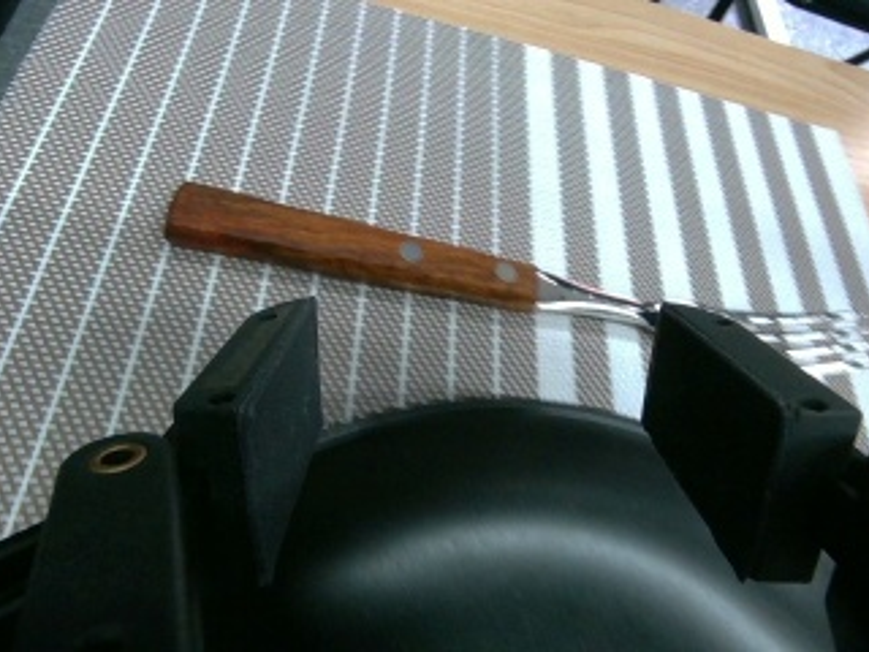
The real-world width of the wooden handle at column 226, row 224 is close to 0.015 metres.
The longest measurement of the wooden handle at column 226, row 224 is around 0.100 metres.
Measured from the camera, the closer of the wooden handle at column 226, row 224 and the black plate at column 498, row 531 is the black plate.
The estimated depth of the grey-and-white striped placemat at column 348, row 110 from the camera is 0.191 metres.
